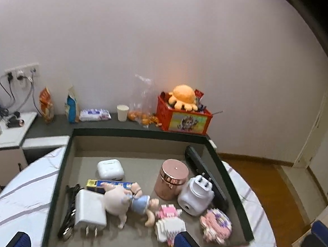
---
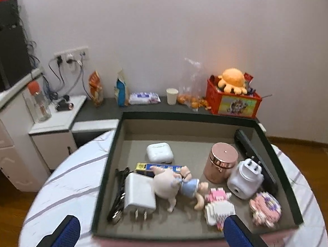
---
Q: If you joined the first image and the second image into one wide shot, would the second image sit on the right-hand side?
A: no
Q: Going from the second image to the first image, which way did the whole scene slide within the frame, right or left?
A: left
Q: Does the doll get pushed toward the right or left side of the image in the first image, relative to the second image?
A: left
